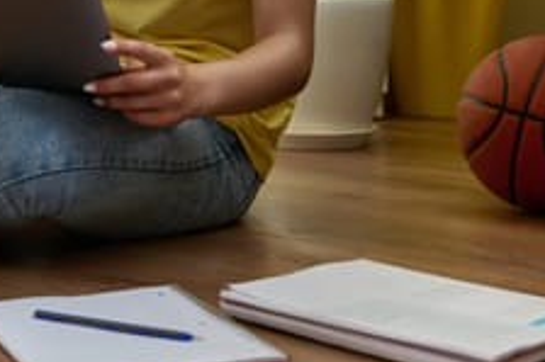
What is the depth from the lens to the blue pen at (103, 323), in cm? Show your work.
Edge pixels: (32, 313), (193, 338)
True span across the view ≈ 13.4 cm
Span in the image = √((193 − 32)² + (338 − 313)²) = 163 px
Focal length ≈ 1350 px
Distance from the camera = focal length × true span ÷ span in the image = 1350 × 13.4 ÷ 163 = 111.0 cm
